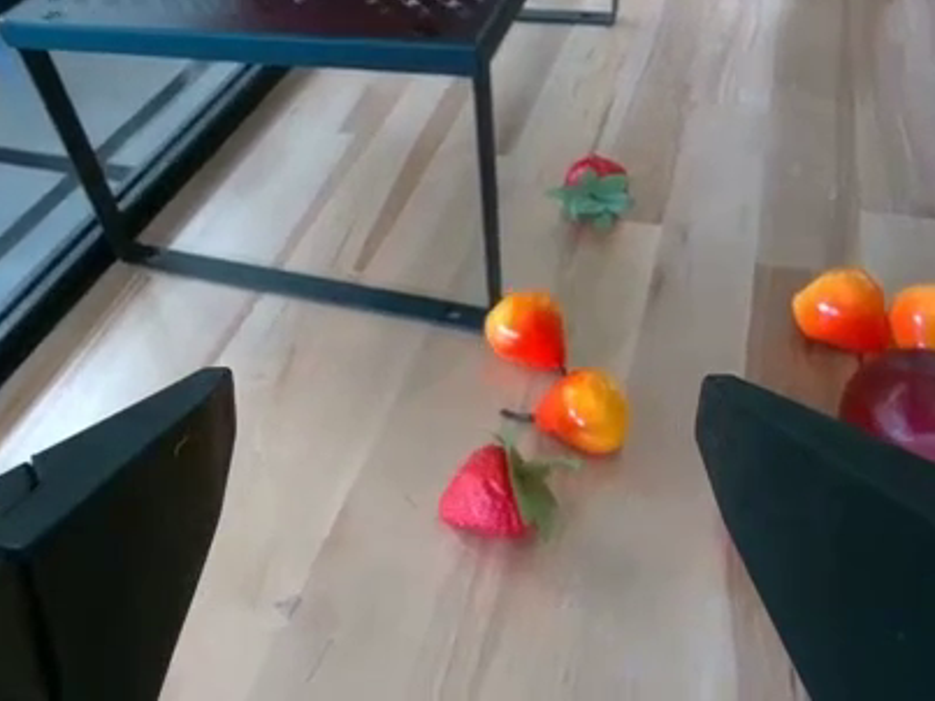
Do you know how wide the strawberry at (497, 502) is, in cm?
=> about 3.6 cm
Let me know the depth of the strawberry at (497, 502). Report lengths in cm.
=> about 25.3 cm
